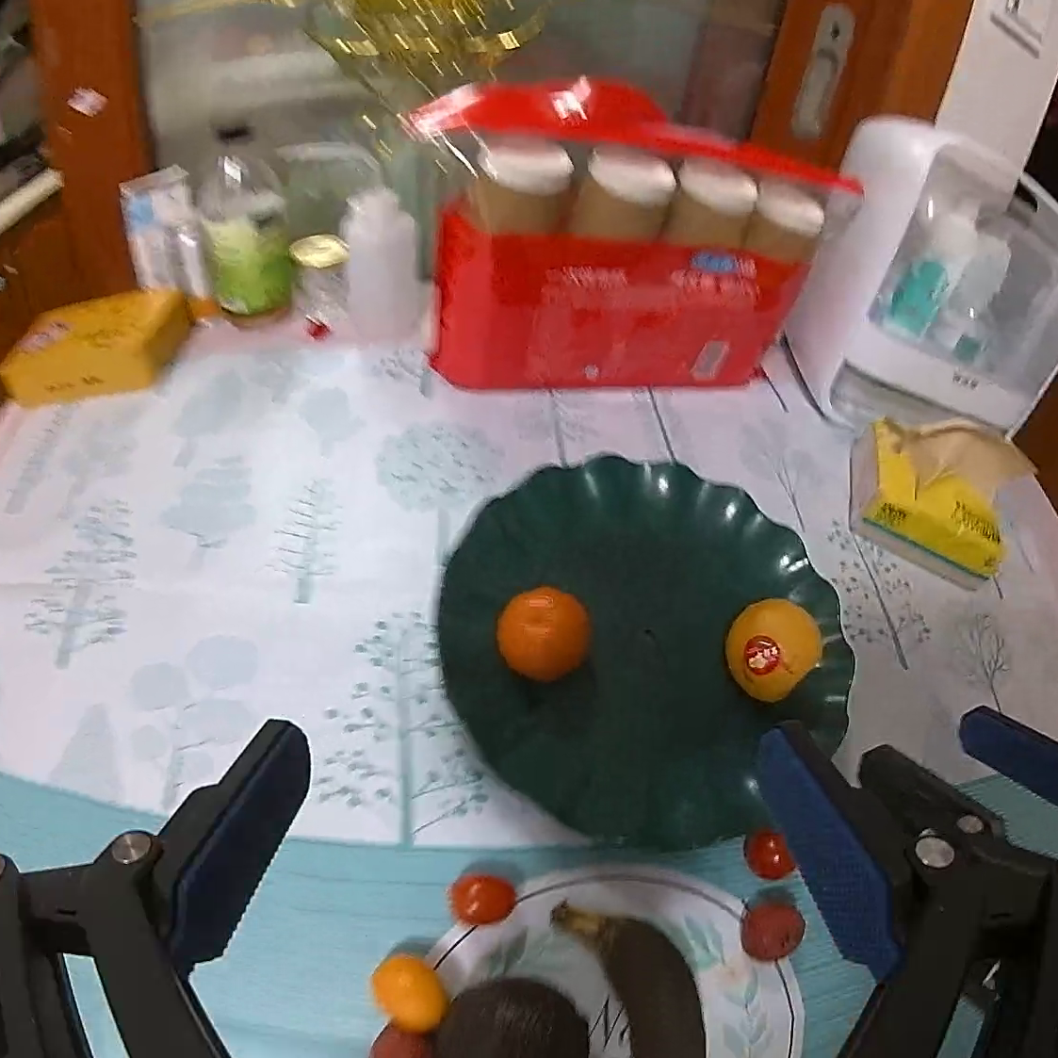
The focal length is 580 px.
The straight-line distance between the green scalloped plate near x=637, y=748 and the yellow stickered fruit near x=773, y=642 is 9 cm.
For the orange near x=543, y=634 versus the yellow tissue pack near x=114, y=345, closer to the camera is the orange.
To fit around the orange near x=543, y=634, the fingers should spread 5 cm.
